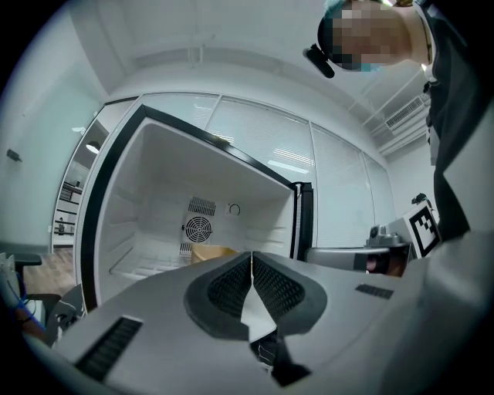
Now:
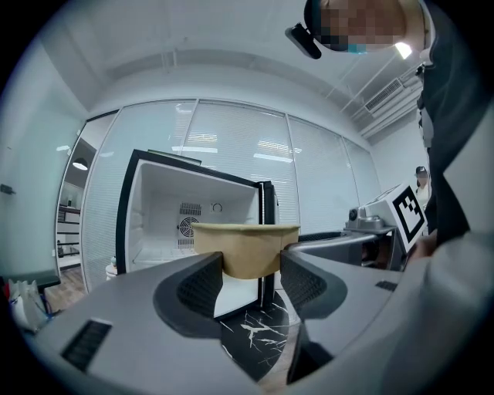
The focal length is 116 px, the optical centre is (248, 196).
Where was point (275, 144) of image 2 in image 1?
[297, 150]
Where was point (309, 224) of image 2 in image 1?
[326, 240]
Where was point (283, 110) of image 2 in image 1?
[307, 117]
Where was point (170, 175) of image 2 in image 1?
[185, 151]
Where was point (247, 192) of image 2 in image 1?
[279, 194]
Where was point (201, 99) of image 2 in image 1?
[224, 95]
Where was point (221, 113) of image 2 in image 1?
[243, 112]
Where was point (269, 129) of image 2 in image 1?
[292, 135]
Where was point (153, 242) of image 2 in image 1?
[148, 242]
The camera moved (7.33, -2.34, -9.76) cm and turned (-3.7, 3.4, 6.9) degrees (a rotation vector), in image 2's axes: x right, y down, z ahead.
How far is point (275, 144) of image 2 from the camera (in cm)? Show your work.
In image 1: (297, 150)
Lens distortion: small
Without the rotation = (297, 150) rotated by (3.7, -3.4, -6.9) degrees = (284, 137)
Disparity in x = 284 − 275 = 9 px, too small to triangulate
Depth by eye ≈ 113.0 cm
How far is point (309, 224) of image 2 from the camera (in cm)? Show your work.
In image 1: (326, 240)
Lens distortion: too large to triangulate
Depth by eye ≈ 101.2 cm
